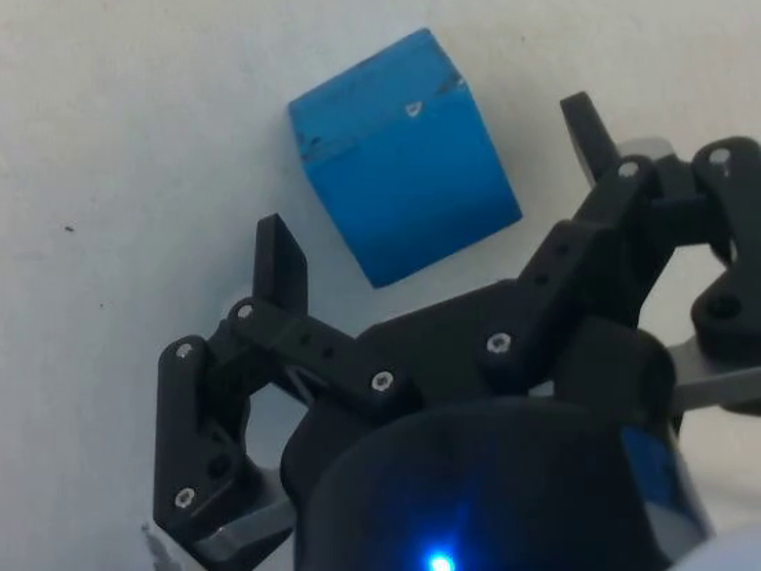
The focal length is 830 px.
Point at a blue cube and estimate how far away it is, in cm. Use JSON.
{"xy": [405, 172], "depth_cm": 23.5}
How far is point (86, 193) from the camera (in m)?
0.279
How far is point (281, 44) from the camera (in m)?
0.260
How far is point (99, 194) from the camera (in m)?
0.280
